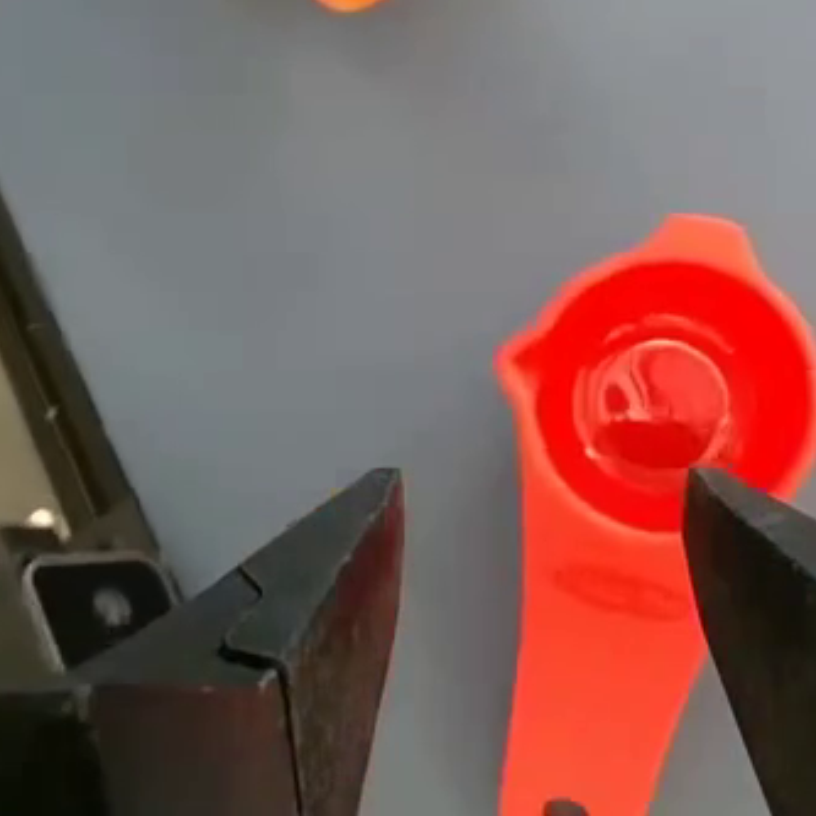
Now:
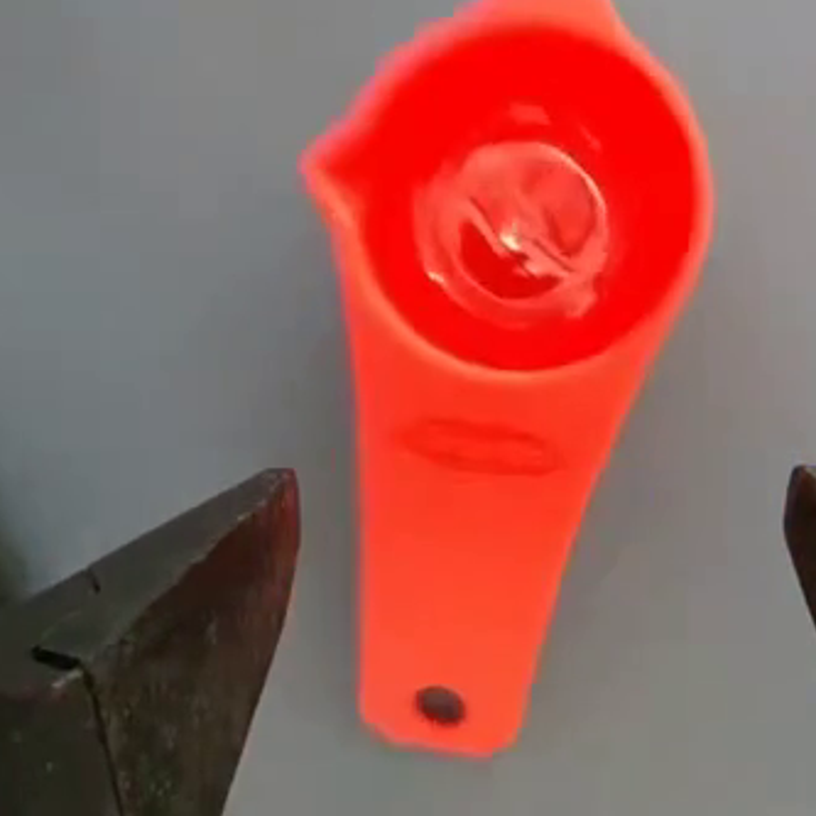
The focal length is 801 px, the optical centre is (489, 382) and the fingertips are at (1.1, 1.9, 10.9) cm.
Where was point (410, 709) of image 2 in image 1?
[541, 815]
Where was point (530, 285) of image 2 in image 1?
[675, 461]
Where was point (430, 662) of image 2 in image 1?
[562, 776]
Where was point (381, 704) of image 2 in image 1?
[517, 810]
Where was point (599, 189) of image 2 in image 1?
[738, 388]
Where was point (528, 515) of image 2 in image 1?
[655, 655]
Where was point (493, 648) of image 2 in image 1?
[616, 770]
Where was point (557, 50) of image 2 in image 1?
[702, 281]
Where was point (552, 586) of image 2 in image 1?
[675, 723]
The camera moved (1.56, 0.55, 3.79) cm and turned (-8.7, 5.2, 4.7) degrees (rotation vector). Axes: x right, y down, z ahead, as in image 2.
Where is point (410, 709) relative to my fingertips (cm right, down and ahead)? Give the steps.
In image 1: (541, 815)
Lens distortion: small
Without the rotation = (541, 815) rotated by (8.7, -5.2, -4.7) degrees = (495, 665)
Parallax in x = 495 - 410 = 85 px
Pixels from centre = 495 - 489 = 6 px
Depth = (focal length * move right - pixels from centre * move ahead) / parallax = (801 * 1.56 - 6 * 3.79) / 85 = (1249.56 - 22.74) / 85 = 1226.82 / 85 = 14.4 cm
Right of the camera = (x - centre x) * depth / focal length = (410 - 489) * 14.4 / 801 = -1.4 cm
Down from the camera = (y - centre y) * depth / focal length = (709 - 382) * 14.4 / 801 = 5.9 cm
From the fingertips = (right, down, depth) - fingertips = (-1.4, 5.9, 14.4) - (1.1, 1.9, 10.9) = (-2.5, 4.0, 3.5) cm
Between the fingers? no
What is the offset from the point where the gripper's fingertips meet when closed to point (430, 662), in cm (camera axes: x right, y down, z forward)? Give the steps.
In image 1: (562, 776)
Lens distortion: small
Without the rotation = (562, 776) rotated by (8.7, -5.2, -4.7) degrees = (512, 629)
Parallax in x = 512 - 430 = 82 px
Pixels from centre = 512 - 489 = 23 px
Depth = (focal length * move right - pixels from centre * move ahead) / parallax = (801 * 1.56 - 23 * 3.79) / 82 = (1249.56 - 87.17) / 82 = 1162.39 / 82 = 14.2 cm
Right of the camera = (x - centre x) * depth / focal length = (430 - 489) * 14.2 / 801 = -1.0 cm
Down from the camera = (y - centre y) * depth / focal length = (662 - 382) * 14.2 / 801 = 5.0 cm
From the fingertips = (right, down, depth) - fingertips = (-1.0, 5.0, 14.2) - (1.1, 1.9, 10.9) = (-2.1, 3.1, 3.3) cm
Between the fingers? no
